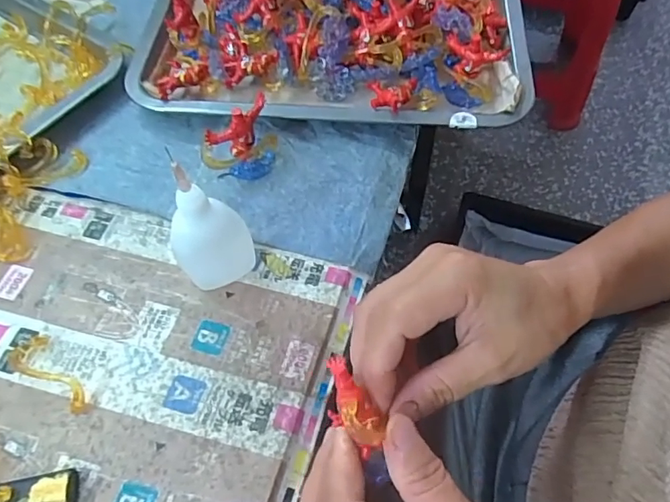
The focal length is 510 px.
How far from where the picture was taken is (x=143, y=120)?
406mm

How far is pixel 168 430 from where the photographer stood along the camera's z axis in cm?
29.2

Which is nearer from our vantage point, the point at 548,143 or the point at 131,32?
the point at 131,32

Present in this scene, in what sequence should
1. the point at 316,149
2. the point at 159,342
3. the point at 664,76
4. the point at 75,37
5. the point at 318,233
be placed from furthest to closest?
the point at 664,76
the point at 75,37
the point at 316,149
the point at 318,233
the point at 159,342

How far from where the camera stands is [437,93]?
38.1cm

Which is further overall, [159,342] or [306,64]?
[306,64]

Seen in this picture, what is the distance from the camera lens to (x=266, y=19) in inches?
16.16

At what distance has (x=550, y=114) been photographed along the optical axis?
50.03 inches

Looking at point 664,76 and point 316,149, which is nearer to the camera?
point 316,149

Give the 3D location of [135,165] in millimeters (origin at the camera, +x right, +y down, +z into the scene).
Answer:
(-144, -62, 387)

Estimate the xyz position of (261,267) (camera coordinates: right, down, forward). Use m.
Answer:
(-0.048, 0.011, 0.344)

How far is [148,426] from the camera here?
0.963 ft

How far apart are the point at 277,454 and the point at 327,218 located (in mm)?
158

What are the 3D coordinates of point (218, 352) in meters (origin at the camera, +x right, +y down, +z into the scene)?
(-0.069, 0.062, 0.315)

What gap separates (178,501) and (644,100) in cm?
154.3

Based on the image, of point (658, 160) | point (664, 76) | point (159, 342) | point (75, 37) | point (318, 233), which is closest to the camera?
point (159, 342)

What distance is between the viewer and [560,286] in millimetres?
259

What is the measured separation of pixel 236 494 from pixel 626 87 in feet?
5.056

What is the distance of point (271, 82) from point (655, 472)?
0.367 metres

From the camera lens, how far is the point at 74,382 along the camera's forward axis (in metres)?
0.307

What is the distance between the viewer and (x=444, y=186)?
1.253 metres

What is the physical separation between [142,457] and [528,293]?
223mm

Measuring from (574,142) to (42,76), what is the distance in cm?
123.0
